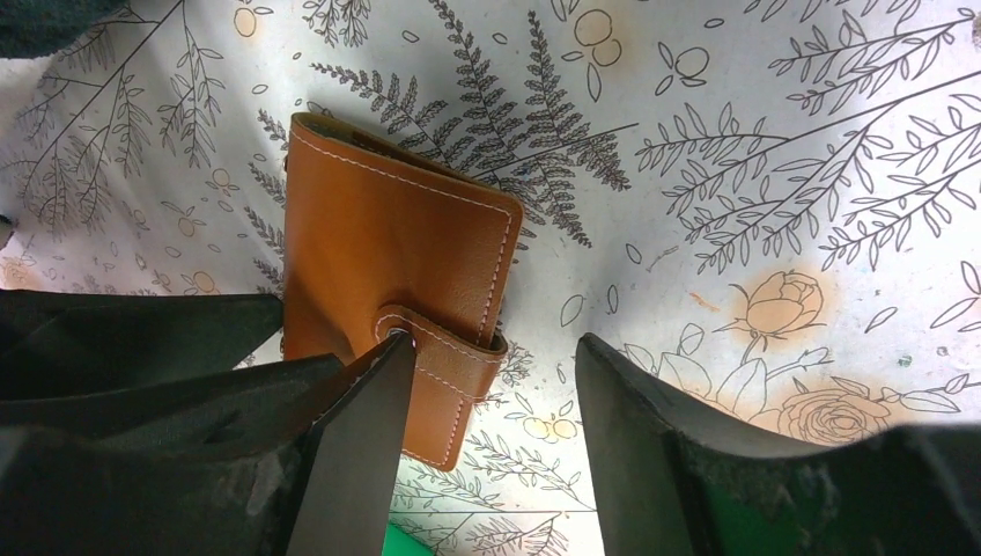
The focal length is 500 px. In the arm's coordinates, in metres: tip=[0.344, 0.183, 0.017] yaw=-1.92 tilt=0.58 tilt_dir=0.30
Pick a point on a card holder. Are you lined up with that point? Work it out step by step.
Card holder: pixel (399, 231)
Spot straight below the gripper: (492, 345)
Gap right in the picture ~ -0.027 m
Gap up in the picture ~ 0.034 m
Picture right, in the arm's axes = (cos(yaw), sin(yaw)) = (cos(-1.92), sin(-1.92)) = (-0.342, -0.940)
Picture up, in the arm's axes = (-sin(yaw), cos(yaw)) = (0.940, -0.342)
Move = gap right * picture right + gap up * picture up = -0.027 * (-0.342, -0.940) + 0.034 * (0.940, -0.342) = (0.041, 0.014) m
New position = tip + move = (0.344, 0.183) + (0.041, 0.014) = (0.385, 0.197) m
Length of the move = sqrt(0.041**2 + 0.014**2) = 0.043 m
Lined up (within 0.02 m)? 0.043 >= 0.02, so no
